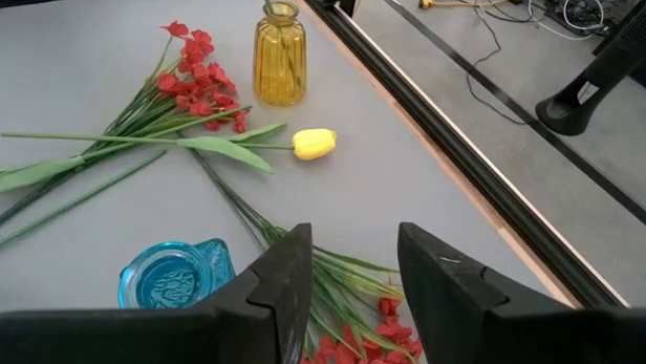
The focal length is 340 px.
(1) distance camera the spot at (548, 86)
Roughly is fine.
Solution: The spot at (548, 86) sits about 211 centimetres away.
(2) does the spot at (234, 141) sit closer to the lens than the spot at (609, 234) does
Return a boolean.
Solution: True
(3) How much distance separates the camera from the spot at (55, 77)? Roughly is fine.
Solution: Its depth is about 41 centimetres.
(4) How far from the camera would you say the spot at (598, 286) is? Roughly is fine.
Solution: It's roughly 33 centimetres from the lens.
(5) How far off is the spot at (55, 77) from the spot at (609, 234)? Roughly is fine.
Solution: Around 200 centimetres, point to point.
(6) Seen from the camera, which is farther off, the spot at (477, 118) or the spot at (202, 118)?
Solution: The spot at (477, 118) is further.
